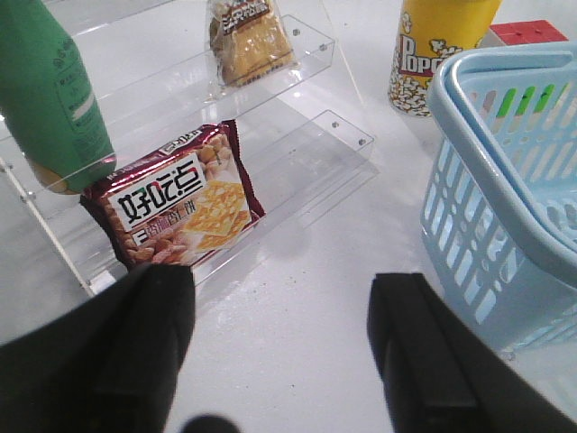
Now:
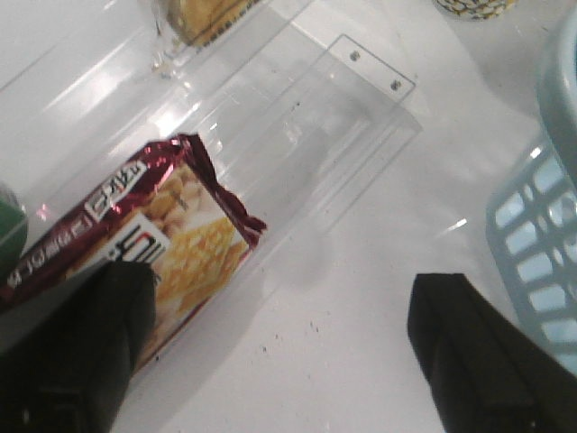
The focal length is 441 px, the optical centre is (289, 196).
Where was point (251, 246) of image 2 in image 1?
[253, 222]
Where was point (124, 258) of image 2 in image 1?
[179, 180]
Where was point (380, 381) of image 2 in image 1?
[339, 320]
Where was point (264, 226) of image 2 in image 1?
[263, 213]
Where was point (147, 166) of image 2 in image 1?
[202, 132]
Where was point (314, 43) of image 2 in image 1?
[306, 118]
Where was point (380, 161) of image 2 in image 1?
[349, 188]
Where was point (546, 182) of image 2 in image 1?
[441, 162]
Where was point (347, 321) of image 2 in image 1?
[317, 281]
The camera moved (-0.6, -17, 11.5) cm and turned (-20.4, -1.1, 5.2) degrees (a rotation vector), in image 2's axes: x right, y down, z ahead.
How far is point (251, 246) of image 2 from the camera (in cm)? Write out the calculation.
Same point in image 1: (253, 222)
Lens distortion: small
Without the rotation = (253, 222) rotated by (20.4, 1.1, -5.2) degrees = (255, 64)
Shift in y = 64 - 246 = -182 px
Pixels from centre = 64 - 196 = -132 px
Depth = (focal length * move down - pixels from centre * move ahead) / shift = (441 * (-17) - (-132) * 11.5) / (-182) = (-7497 - (-1518)) / (-182) = -5979 / (-182) = 32.9 cm
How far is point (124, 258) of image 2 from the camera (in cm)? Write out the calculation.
Same point in image 1: (179, 180)
Lens distortion: small
Without the rotation = (179, 180) rotated by (20.4, 1.1, -5.2) degrees = (171, 25)
Shift in y = 25 - 258 = -233 px
Pixels from centre = 25 - 196 = -171 px
Depth = (focal length * move down - pixels from centre * move ahead) / shift = (441 * (-17) - (-171) * 11.5) / (-233) = (-7497 - (-1966.5)) / (-233) = -5530.5 / (-233) = 23.7 cm
